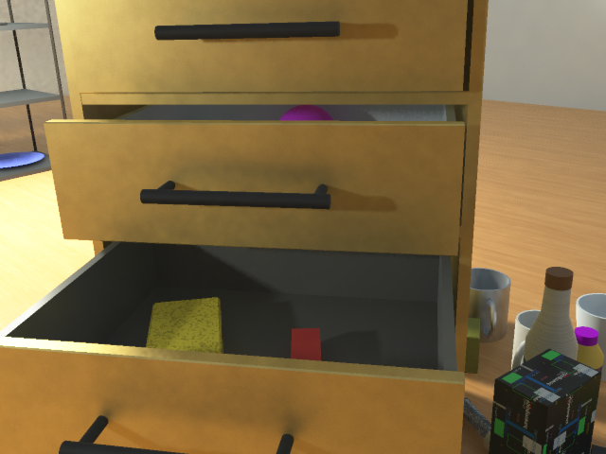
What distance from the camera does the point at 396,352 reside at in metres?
0.570

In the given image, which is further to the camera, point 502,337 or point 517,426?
point 502,337

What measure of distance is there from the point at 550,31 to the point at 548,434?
2.689 metres

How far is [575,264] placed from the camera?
4.326ft

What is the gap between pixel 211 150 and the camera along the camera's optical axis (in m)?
0.491

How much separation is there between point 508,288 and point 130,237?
2.271 feet

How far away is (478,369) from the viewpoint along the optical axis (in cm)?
97.0

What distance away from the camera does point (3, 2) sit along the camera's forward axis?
3504mm

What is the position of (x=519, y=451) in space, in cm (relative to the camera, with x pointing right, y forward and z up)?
(22.4, 66.4, -23.3)

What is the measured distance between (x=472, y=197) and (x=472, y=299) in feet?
1.708

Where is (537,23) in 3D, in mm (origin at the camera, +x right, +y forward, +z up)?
(1082, 2955, 942)

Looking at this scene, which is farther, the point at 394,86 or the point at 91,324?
the point at 91,324

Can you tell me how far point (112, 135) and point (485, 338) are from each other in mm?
741

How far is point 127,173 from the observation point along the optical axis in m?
0.512

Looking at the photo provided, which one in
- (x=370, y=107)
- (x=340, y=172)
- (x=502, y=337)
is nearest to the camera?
(x=340, y=172)

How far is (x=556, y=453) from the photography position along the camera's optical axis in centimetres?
65.8

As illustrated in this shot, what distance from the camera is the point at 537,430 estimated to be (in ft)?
2.092

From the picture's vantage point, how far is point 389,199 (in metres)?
0.478

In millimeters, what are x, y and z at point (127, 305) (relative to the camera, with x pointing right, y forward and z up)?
(-177, 645, -80)

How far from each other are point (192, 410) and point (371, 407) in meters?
0.111

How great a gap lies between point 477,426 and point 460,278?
0.338 m

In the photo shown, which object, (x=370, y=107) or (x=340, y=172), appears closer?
(x=340, y=172)

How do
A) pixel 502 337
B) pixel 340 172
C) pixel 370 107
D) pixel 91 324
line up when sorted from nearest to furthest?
1. pixel 340 172
2. pixel 91 324
3. pixel 370 107
4. pixel 502 337
